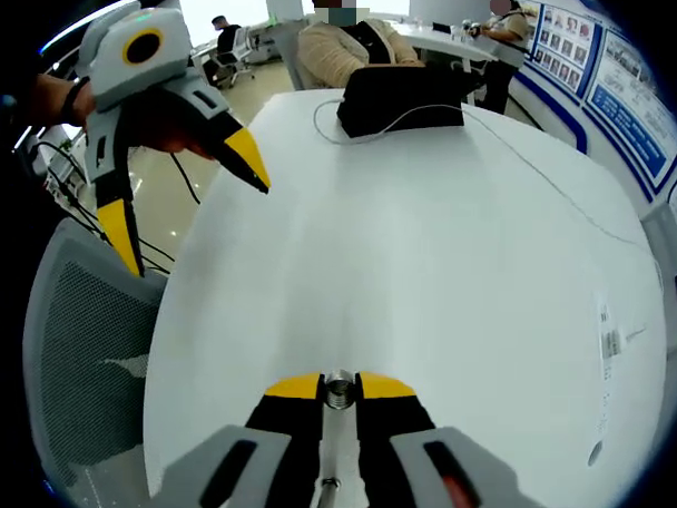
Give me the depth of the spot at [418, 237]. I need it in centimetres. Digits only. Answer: 23.4
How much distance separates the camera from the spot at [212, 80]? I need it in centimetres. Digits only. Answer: 232.3
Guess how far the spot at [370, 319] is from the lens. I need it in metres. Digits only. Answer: 0.197
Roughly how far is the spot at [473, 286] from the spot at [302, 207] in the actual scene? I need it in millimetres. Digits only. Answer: 203
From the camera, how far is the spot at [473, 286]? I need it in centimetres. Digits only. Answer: 20.3
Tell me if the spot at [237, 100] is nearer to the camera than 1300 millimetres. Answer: no
